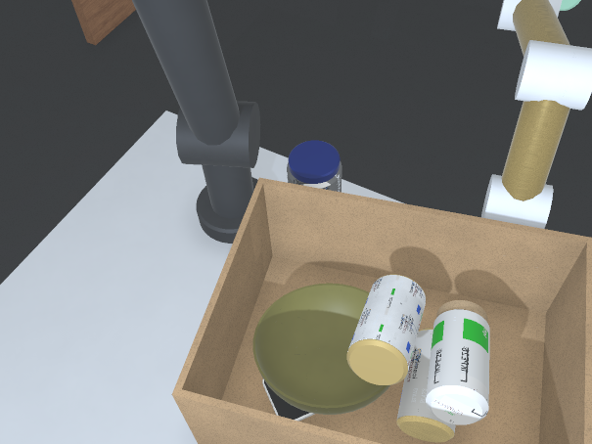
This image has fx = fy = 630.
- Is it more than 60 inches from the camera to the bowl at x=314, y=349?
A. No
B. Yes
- A
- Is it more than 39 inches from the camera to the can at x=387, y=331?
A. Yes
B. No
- B
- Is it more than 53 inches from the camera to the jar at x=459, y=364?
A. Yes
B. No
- B
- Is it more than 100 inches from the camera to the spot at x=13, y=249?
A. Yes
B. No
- B
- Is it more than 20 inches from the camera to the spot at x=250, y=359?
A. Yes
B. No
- A
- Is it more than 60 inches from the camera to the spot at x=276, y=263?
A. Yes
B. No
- B
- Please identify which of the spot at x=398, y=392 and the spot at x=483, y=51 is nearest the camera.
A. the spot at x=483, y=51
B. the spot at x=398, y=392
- B
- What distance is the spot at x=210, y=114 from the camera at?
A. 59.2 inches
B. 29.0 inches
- B
